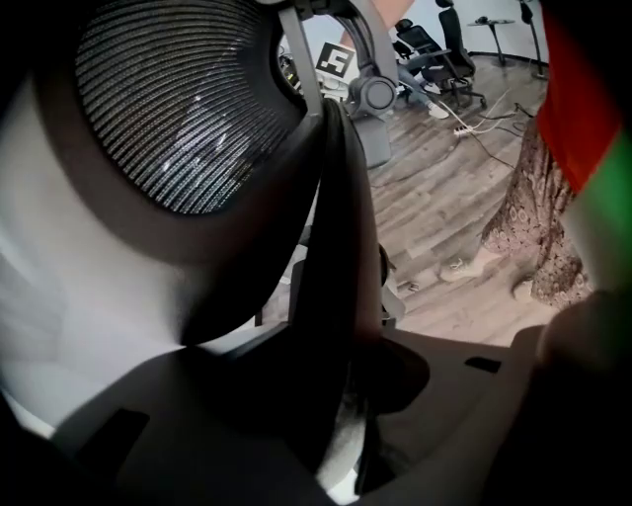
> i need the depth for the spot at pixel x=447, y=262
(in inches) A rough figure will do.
28 in
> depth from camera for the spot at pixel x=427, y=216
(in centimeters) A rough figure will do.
91 cm
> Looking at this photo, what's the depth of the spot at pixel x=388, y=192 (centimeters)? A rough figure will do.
121 cm
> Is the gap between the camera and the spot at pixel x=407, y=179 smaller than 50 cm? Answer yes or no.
no
